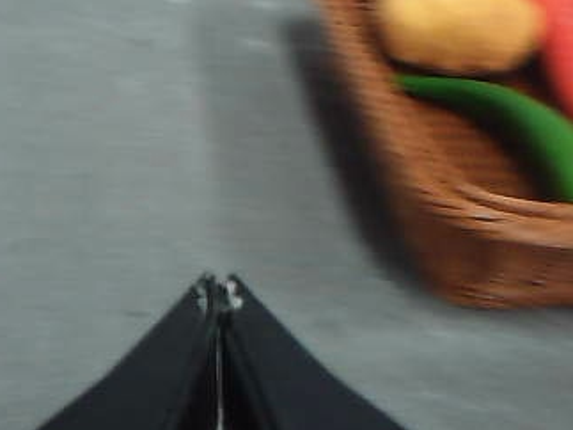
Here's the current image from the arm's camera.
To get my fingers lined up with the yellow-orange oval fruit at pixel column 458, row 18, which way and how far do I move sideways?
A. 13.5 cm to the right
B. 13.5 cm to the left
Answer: A
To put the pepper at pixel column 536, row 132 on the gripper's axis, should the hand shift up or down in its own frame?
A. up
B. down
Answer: B
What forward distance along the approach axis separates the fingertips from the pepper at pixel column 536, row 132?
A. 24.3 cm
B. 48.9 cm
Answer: A
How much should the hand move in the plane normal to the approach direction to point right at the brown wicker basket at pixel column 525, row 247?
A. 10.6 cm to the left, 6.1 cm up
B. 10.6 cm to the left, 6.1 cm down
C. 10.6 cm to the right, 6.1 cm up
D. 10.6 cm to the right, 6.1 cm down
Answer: D
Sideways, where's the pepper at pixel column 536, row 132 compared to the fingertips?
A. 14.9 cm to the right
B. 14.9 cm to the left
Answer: A
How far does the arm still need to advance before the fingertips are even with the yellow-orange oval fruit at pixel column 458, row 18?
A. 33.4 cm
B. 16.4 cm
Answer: A
